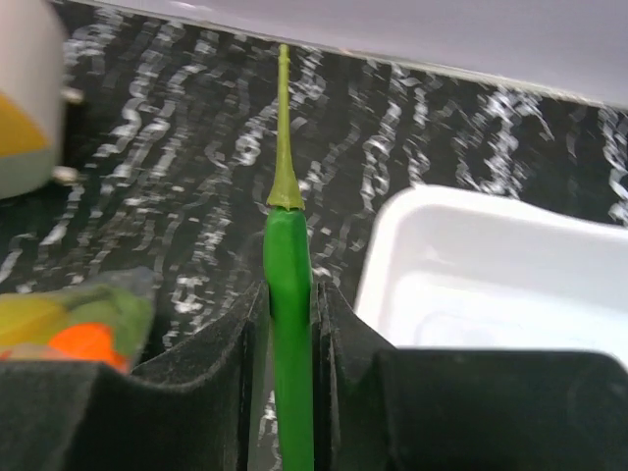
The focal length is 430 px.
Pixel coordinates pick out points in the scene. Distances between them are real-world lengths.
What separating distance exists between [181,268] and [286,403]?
360 millimetres

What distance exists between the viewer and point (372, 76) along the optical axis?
0.561 metres

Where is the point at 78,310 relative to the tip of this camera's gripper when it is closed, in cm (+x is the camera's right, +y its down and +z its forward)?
(-20.0, 4.8, 22.4)

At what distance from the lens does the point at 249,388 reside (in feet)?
0.348

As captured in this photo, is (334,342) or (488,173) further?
(488,173)

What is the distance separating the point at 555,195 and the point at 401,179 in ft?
0.566

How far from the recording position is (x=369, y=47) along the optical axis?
22.64 inches

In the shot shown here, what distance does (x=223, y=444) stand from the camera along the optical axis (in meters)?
0.073

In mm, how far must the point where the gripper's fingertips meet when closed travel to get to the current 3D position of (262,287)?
16

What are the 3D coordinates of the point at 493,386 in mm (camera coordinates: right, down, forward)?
(14, 12, 32)

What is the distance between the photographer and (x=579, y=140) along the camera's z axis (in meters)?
0.501

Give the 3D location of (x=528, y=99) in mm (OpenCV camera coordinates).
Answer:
(268, -170, 530)

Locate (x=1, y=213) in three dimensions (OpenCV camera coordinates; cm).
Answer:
(-38.5, -2.7, 51.9)

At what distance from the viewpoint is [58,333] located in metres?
0.349

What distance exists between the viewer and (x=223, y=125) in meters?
0.547

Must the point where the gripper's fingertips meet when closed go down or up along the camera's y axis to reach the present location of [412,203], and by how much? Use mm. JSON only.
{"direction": "up", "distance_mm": 43}

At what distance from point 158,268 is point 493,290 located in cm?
36.0

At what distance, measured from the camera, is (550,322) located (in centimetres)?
41.9

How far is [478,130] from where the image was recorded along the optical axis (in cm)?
51.7

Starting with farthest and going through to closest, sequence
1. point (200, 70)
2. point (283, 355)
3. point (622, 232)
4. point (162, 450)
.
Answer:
point (200, 70) → point (622, 232) → point (283, 355) → point (162, 450)

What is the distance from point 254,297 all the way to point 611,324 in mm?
429

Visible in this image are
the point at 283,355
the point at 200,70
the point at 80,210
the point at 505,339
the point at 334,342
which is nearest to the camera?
the point at 334,342

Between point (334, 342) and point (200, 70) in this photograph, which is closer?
point (334, 342)

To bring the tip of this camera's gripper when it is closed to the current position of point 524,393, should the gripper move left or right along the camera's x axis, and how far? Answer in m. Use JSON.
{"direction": "right", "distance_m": 0.024}

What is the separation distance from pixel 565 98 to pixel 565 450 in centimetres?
60.8

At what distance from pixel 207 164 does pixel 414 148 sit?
25.3cm

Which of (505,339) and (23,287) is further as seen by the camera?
(23,287)
